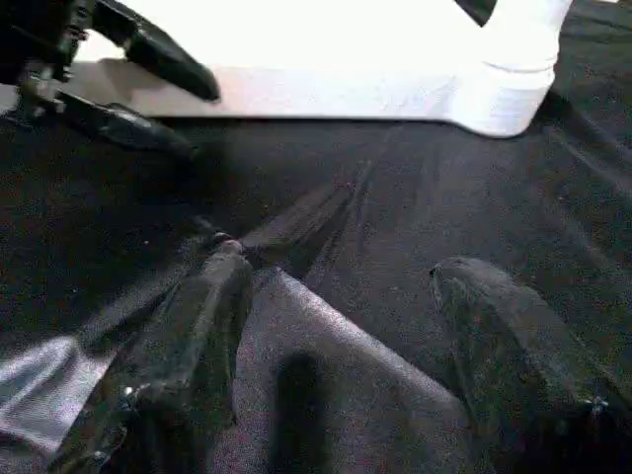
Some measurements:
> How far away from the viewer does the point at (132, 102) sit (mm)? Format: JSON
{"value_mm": 218}
